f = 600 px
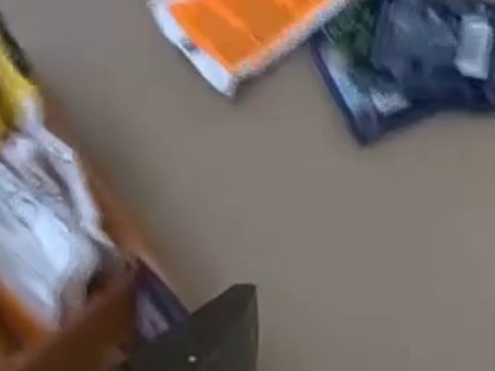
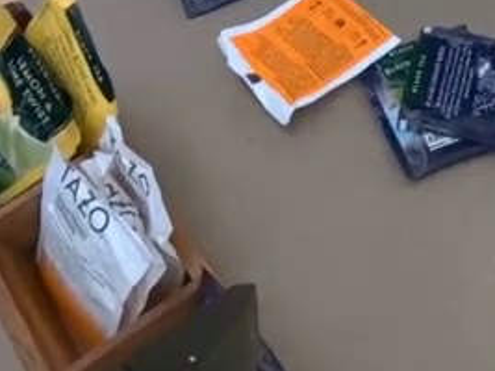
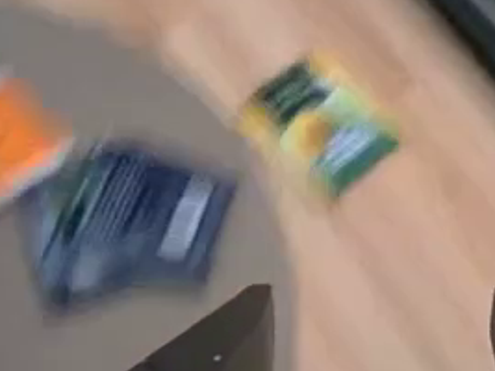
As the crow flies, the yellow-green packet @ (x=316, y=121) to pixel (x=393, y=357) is 5 inches.
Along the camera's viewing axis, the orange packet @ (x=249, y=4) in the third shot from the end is 12 inches out.
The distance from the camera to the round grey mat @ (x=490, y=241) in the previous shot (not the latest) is 11 inches.
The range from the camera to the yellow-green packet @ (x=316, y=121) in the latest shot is 13 inches.
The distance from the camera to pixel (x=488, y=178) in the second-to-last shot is 11 inches.
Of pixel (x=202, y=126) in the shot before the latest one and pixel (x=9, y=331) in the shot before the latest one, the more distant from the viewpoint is pixel (x=202, y=126) in the shot before the latest one.
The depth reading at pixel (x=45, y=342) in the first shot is 9 inches.
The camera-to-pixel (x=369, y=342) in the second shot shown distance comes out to 10 inches.
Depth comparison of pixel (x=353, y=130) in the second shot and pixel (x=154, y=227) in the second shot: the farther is pixel (x=353, y=130) in the second shot.
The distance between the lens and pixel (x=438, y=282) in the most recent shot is 11 inches.
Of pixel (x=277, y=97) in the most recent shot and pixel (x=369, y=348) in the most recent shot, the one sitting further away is pixel (x=277, y=97) in the most recent shot.
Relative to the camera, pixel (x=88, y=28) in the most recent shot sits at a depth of 14 inches.
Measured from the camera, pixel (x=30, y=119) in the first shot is 9 inches away.
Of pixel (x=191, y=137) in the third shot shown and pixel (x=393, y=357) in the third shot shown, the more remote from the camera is pixel (x=191, y=137) in the third shot shown.
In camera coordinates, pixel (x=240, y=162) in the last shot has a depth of 13 inches.
